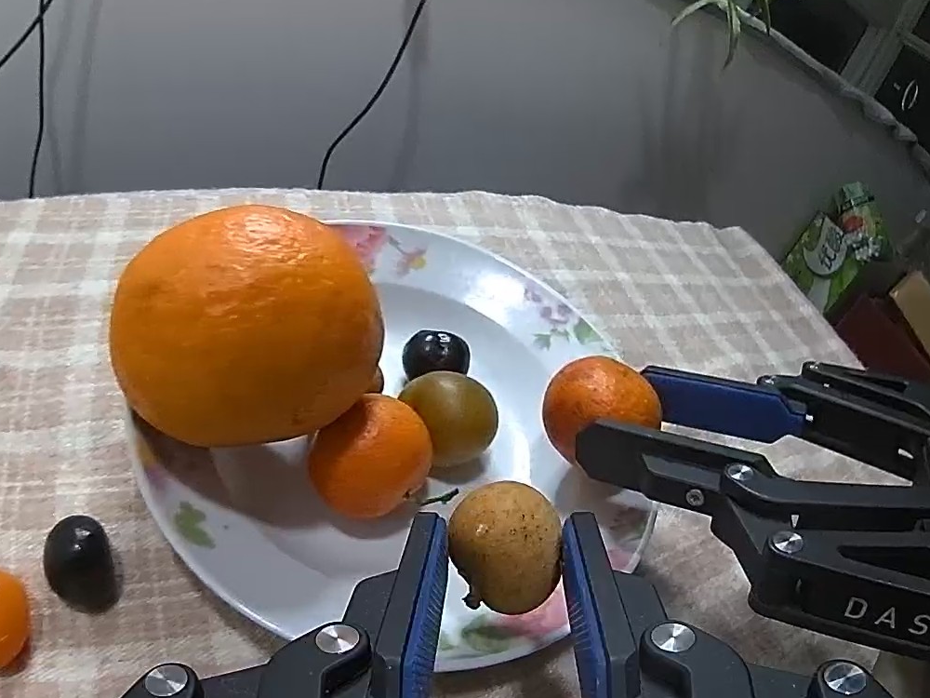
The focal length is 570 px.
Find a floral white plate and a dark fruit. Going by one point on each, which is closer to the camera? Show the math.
Floral white plate: at (245, 518), depth ≈ 14.6 cm
Dark fruit: at (431, 350), depth ≈ 20.8 cm
Comparison: 14.6 < 20.8
Closer: floral white plate
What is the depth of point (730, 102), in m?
0.559
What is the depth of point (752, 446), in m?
0.280
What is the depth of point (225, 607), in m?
0.142
